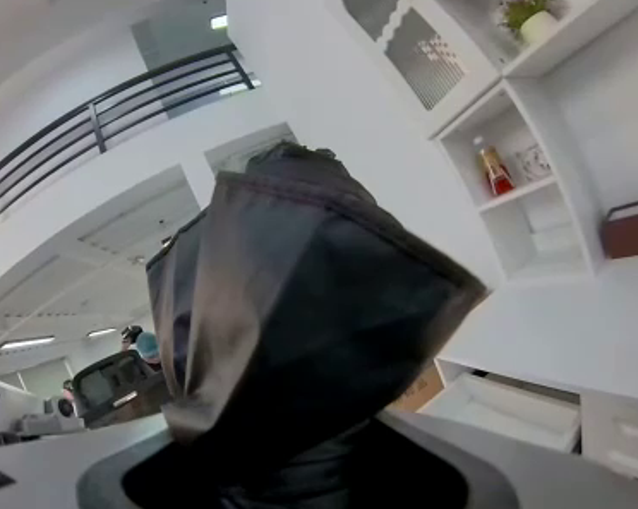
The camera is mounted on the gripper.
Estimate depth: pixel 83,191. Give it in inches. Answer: Depth: 63.4 inches.
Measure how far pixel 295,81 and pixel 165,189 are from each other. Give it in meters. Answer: About 1.691 meters.
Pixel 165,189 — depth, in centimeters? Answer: I'd say 242.7 centimeters.
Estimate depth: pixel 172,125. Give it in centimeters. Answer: It's about 189.6 centimeters away.
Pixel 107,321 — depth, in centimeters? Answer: I'd estimate 365.6 centimeters.
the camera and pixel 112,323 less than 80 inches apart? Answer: no
